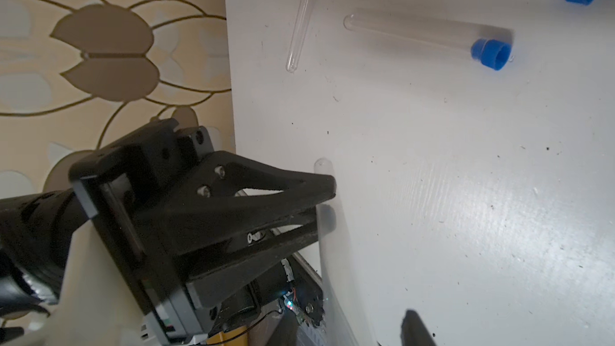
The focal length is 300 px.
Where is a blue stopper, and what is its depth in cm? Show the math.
Location: (491, 51)
Edges: (473, 44), (508, 59)
Size in pixels = √((508 − 473)² + (59 − 44)²) = 38 px
True size ≈ 2.3 cm
Distance from the camera = focal length × true size ÷ size in pixels = 300 × 2.3 ÷ 38 = 18.2 cm
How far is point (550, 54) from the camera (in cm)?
17.1
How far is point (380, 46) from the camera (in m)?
0.263
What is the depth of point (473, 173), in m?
0.221
